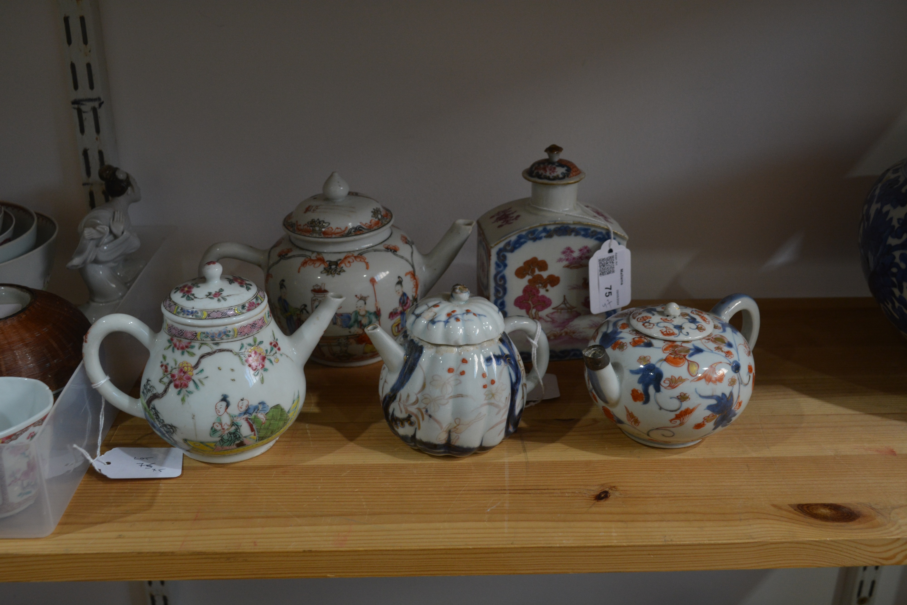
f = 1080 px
For my lab report, what is the width of the teapot with figures seen at [215, 367]? A rough figure will do.
Answer:
Roughly 149 millimeters.
Longest visible extent of the teapot lid seen at [337, 213]? A rough figure will do.
Answer:
close to 82 millimeters
need width of the famille rose teapot seen at [347, 268]
A rough figure will do.
Answer:
Around 187 millimeters, I'd say.
Longest visible extent of the auction tag seen at [141, 463]? A rough figure will do.
Answer:
Approximately 61 millimeters.
distance camera the famille rose teapot seen at [347, 268]
A rough figure will do.
Answer:
Estimated at 821 millimeters.
